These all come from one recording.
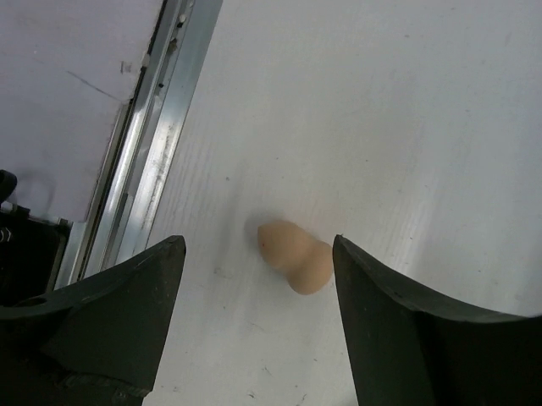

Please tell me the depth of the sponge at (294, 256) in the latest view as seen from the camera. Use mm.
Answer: Looks like 210 millimetres.
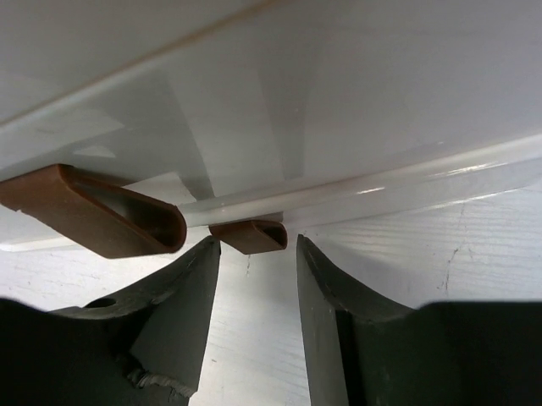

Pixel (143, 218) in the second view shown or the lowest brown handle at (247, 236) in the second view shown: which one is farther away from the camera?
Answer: It would be the lowest brown handle at (247, 236) in the second view shown.
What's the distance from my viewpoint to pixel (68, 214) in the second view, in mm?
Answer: 101 millimetres, roughly.
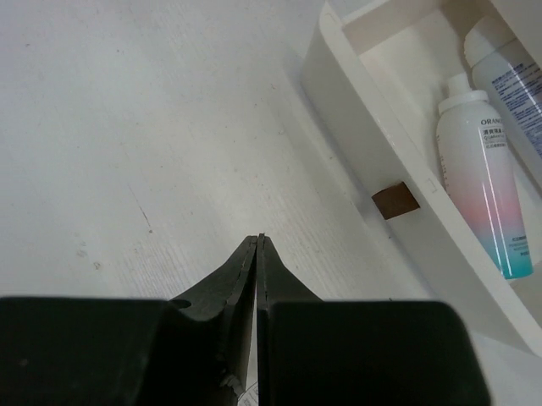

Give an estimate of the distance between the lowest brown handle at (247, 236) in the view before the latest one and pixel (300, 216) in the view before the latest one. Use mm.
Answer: Roughly 30 millimetres.
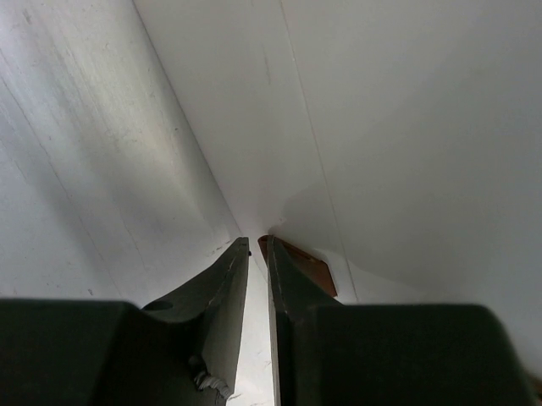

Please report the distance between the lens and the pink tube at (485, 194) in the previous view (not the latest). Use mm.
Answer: Its depth is about 235 millimetres.
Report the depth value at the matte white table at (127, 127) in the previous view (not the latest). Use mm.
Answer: I'd say 267 millimetres.
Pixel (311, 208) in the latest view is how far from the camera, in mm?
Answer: Looks like 107 millimetres.
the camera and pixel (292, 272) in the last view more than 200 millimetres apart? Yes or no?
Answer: no
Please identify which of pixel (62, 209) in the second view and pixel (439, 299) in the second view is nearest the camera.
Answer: Pixel (62, 209) in the second view is nearer.
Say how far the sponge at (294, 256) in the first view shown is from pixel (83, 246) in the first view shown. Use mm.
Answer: The distance is about 151 millimetres.
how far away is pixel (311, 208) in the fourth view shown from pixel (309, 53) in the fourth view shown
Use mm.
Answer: ~50 millimetres
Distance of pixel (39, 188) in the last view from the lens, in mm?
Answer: Around 111 millimetres.
